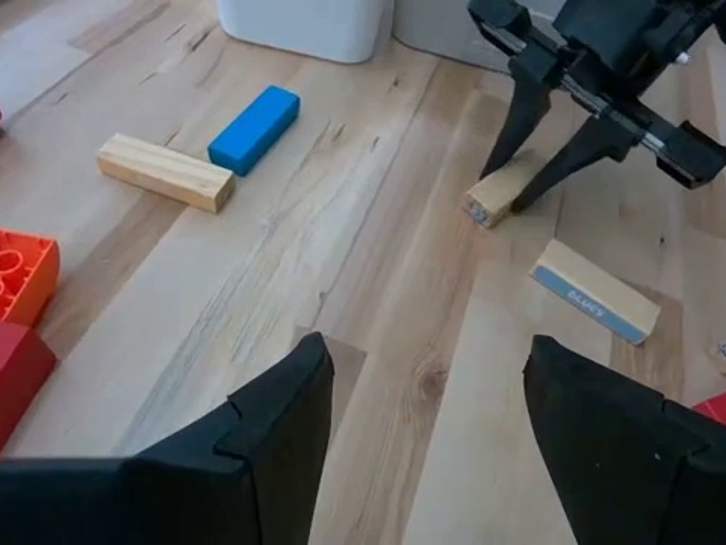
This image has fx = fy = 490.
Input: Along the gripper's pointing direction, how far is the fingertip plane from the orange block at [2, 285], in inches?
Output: 4.3 inches or so.
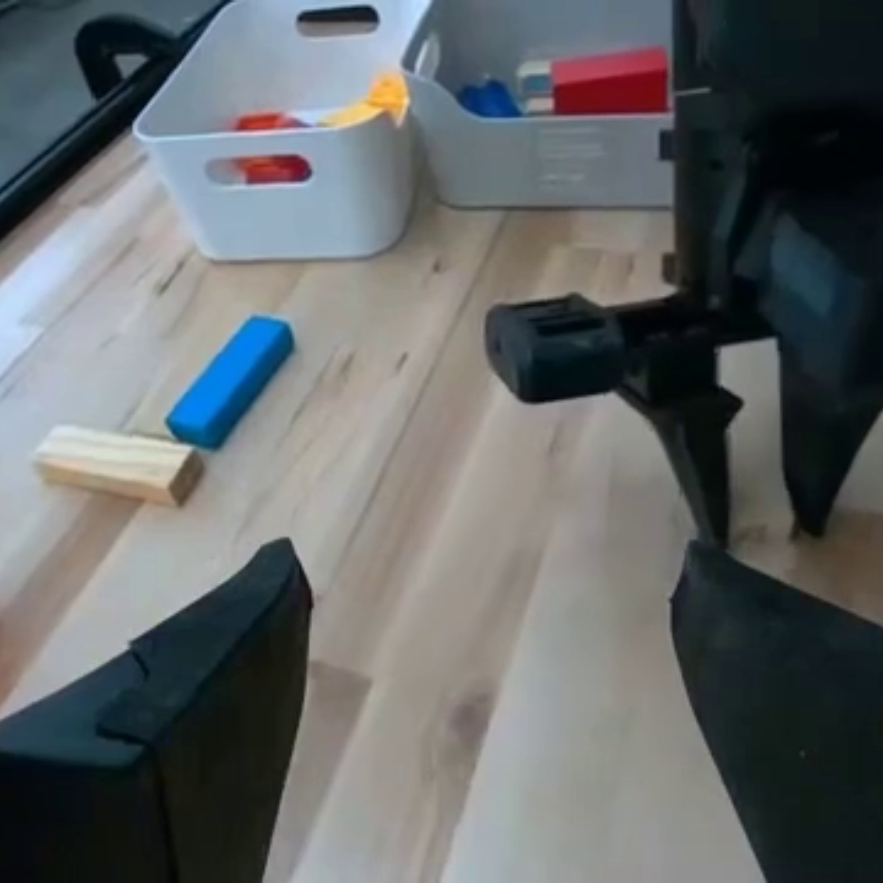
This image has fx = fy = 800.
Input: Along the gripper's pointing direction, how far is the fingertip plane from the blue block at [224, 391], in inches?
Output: 10.3 inches or so.
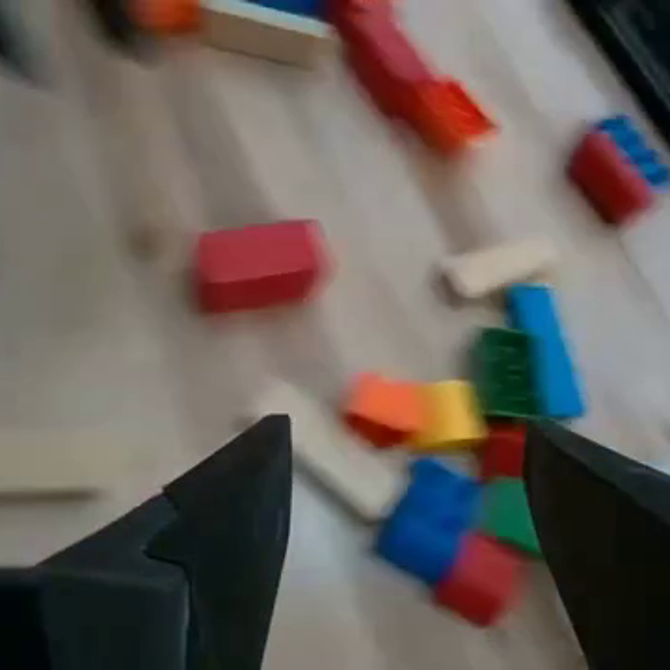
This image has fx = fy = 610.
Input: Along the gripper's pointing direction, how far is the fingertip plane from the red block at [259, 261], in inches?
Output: 7.2 inches or so.
